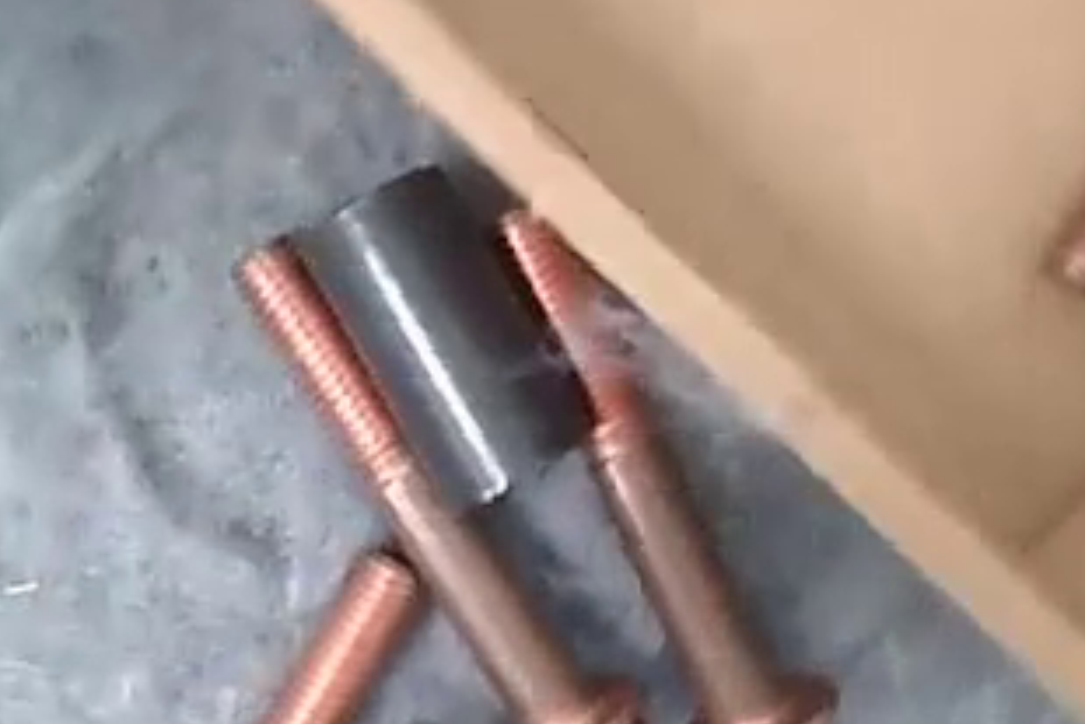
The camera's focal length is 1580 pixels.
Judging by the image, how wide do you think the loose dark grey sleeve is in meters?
0.020 m
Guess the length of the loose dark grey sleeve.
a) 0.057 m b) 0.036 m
b
